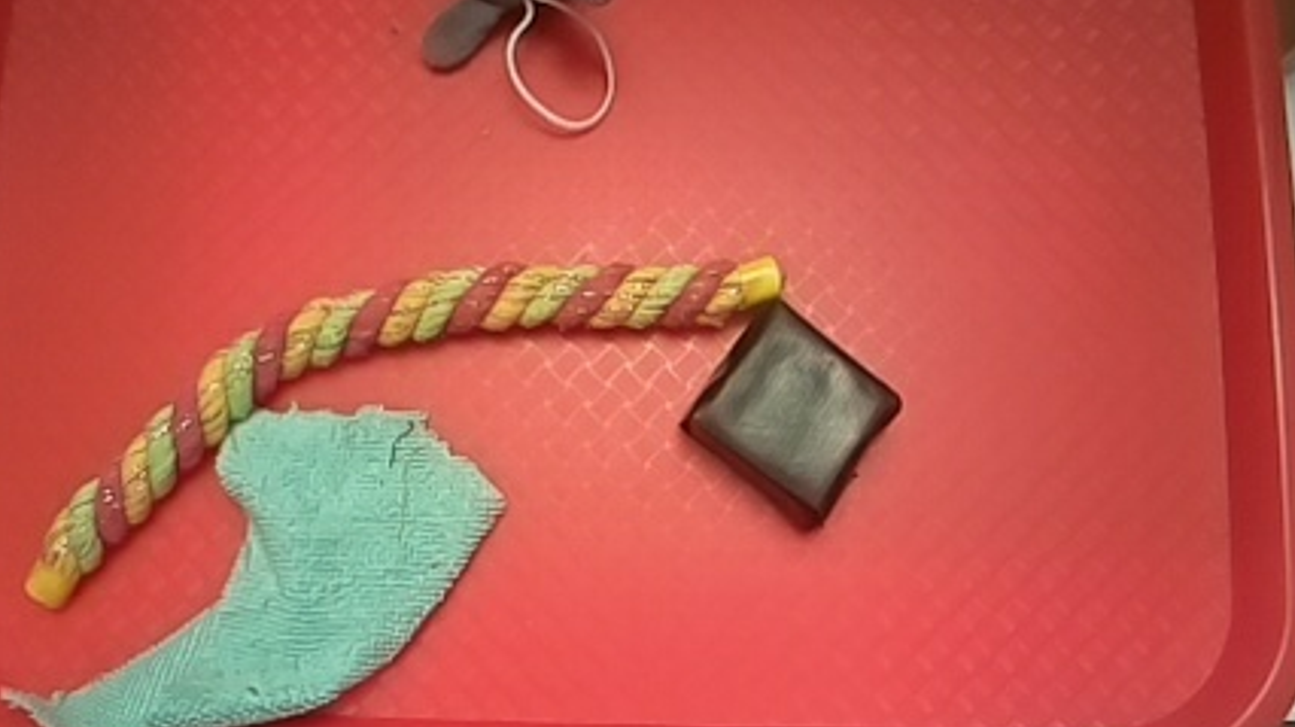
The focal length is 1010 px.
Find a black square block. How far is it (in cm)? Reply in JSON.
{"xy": [794, 415], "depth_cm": 26.5}
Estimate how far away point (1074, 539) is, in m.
0.283
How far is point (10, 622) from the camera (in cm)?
28.8
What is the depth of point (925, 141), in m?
0.294
